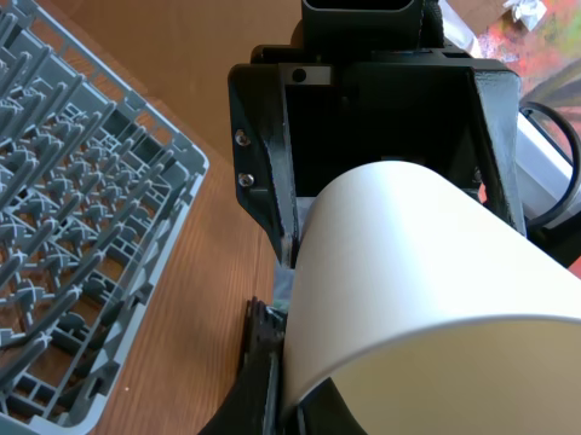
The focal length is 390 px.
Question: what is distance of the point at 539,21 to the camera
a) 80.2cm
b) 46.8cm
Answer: a

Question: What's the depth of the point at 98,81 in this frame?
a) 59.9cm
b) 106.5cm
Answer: a

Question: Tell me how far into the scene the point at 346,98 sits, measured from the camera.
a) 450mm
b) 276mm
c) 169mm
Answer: c

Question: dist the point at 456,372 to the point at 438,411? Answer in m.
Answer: 0.013m.

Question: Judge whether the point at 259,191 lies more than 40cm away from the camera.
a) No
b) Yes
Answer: a

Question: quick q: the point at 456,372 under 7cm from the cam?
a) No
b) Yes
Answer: a

